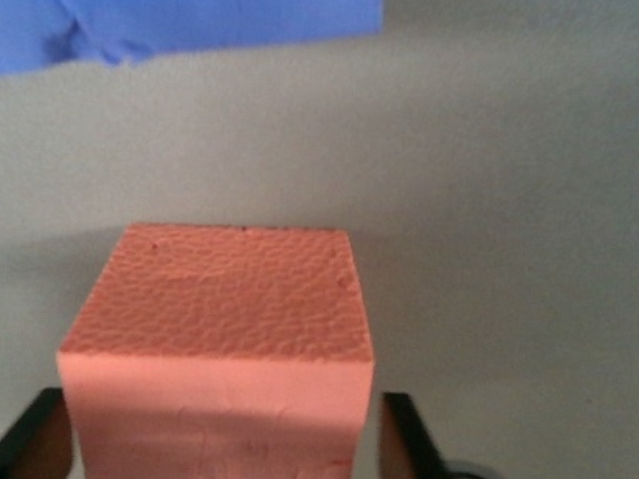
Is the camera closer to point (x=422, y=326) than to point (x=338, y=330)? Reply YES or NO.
NO

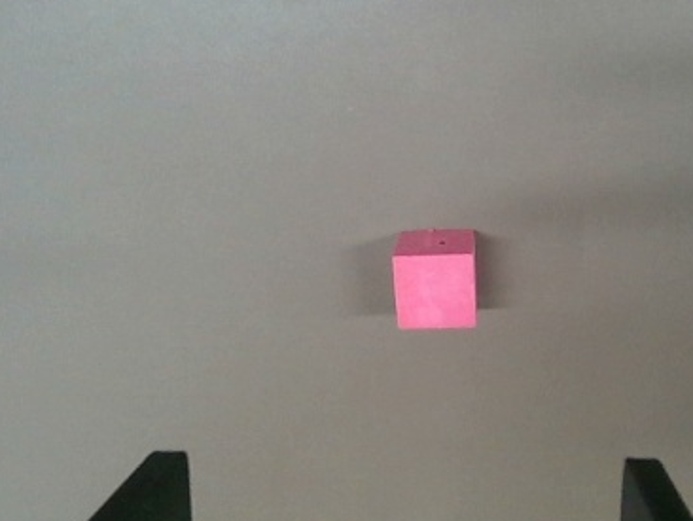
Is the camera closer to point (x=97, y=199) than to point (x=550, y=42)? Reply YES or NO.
NO

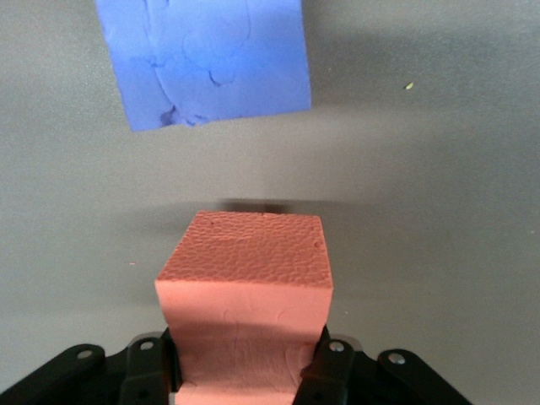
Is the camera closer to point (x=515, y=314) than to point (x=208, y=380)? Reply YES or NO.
NO

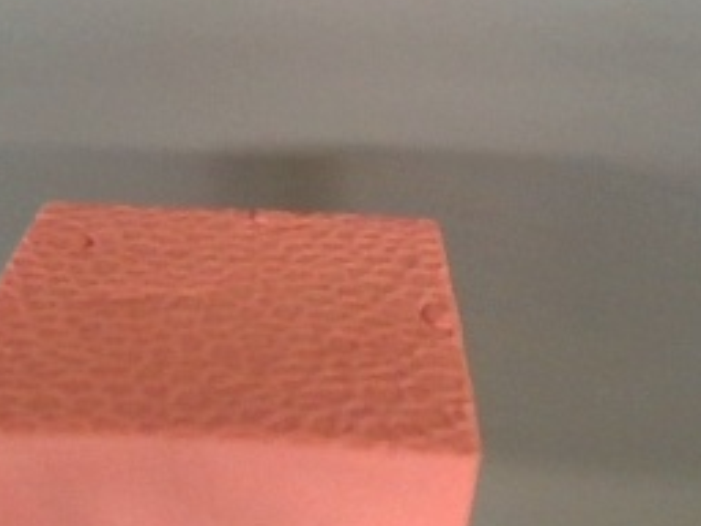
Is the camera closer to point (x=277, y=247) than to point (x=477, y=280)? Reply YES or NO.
YES

